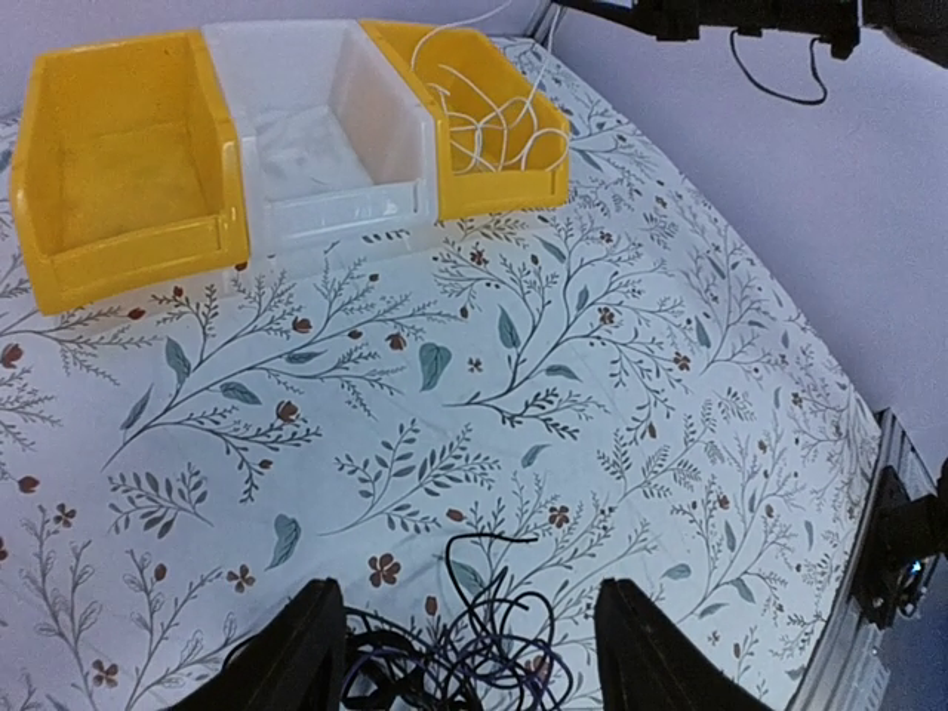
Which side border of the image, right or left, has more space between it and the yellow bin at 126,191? right
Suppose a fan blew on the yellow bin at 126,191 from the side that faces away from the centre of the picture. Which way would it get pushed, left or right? right
